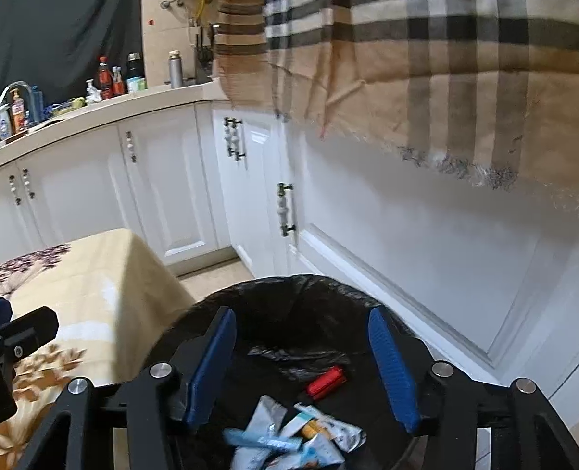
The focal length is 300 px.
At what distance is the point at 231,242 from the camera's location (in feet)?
4.277

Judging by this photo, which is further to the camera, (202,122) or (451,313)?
(202,122)

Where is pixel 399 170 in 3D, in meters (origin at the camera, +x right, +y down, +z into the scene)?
(0.127, -0.076, 0.324)

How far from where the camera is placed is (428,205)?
298 mm

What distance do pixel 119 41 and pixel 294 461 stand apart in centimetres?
179.6

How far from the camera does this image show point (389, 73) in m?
0.222

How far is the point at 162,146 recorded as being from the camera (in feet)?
3.230

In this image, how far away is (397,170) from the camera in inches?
12.83

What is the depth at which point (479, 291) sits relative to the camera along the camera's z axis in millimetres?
261

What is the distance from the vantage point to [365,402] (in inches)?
10.29

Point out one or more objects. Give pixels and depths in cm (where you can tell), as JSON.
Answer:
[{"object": "plaid cloth", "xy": [471, 49], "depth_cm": 14.9}, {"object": "red bottle", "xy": [326, 382], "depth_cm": 31.5}, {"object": "blue tube", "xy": [261, 441], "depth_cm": 25.8}, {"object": "black-lined trash bin", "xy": [185, 334]}]

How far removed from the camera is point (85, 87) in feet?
3.771

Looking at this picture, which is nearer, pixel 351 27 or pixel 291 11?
pixel 351 27

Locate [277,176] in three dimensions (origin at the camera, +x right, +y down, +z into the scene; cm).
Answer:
(-2.6, -12.7, 63.6)

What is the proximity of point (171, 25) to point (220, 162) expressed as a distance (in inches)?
35.96

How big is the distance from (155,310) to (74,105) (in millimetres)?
1460

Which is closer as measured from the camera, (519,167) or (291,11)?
(519,167)

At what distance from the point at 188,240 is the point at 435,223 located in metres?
1.085
